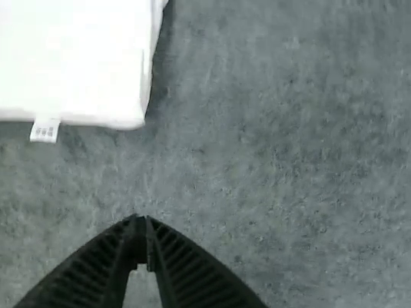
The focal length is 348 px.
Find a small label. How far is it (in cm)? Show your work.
Pixel: (43, 130)
Edges: (31, 129), (57, 130)
Size in pixels = sqrt((57 - 31)**2 + (130 - 129)**2) = 26 px
Actual size ~ 1.6 cm
Depth = focal length * actual size / size in pixels = 348 * 1.6 / 26 = 21.4 cm
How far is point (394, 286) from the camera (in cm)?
27.1
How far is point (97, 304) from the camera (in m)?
0.089
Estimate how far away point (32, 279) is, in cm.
23.4
